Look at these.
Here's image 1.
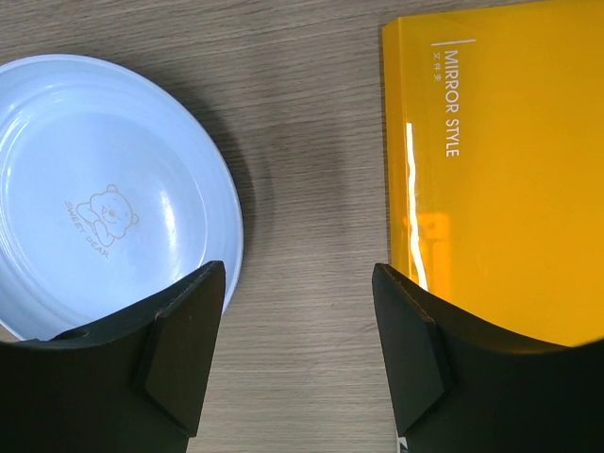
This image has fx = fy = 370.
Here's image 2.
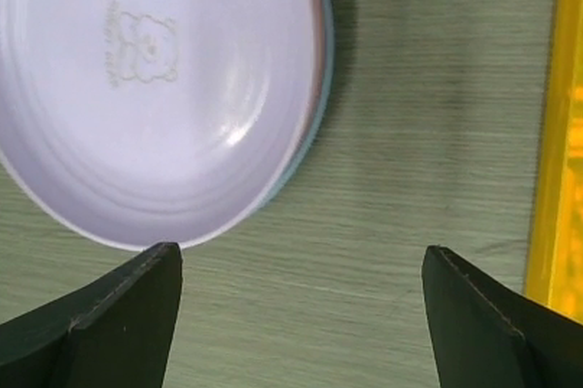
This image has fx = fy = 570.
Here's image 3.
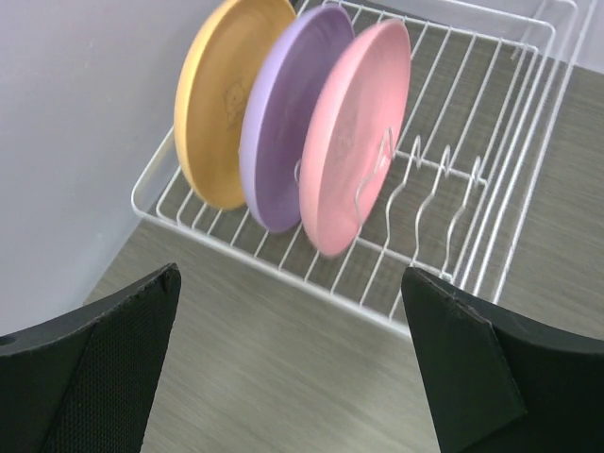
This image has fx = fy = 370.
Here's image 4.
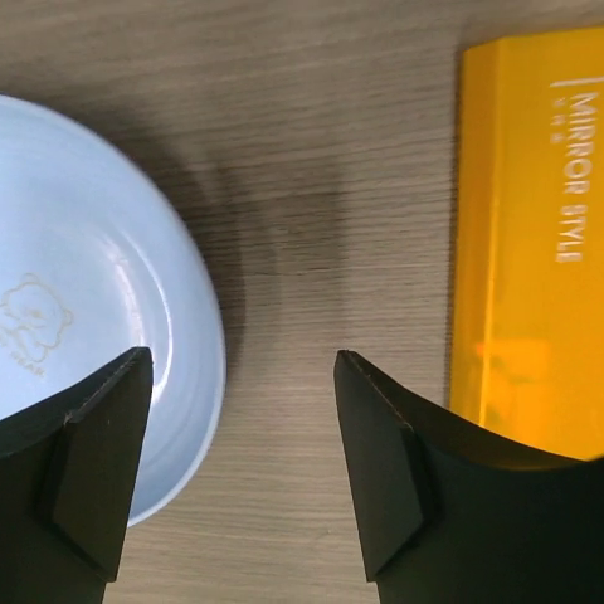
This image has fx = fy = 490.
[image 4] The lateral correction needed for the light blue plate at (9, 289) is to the left.
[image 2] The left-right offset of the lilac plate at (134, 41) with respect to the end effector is 3.4 inches to the left.
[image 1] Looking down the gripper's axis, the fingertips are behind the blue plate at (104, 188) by 3.5 inches.
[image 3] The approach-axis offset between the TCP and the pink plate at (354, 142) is 7.1 inches.
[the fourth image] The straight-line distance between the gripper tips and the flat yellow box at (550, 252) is 4.3 inches.
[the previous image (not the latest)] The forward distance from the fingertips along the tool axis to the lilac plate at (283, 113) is 6.3 inches.
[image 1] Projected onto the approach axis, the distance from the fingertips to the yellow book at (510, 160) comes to 2.7 inches.
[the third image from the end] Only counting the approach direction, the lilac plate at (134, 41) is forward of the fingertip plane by 6.1 inches.
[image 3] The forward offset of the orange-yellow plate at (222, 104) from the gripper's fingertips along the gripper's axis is 7.7 inches.
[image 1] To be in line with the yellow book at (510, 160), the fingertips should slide 4.4 inches to the right.
